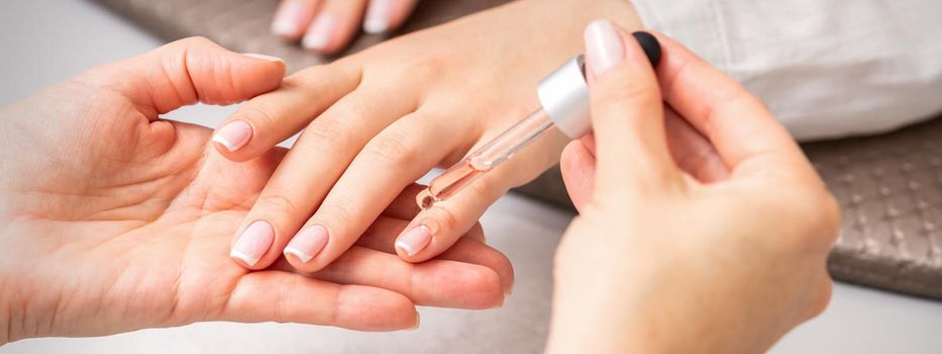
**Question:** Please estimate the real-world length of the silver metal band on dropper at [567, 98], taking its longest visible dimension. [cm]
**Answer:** 2.1 centimetres

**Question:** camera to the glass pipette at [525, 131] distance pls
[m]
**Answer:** 0.411 metres

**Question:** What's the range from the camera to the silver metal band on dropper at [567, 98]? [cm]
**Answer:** 38.1 centimetres

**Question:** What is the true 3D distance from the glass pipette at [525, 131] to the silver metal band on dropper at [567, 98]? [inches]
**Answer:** 1.3 inches

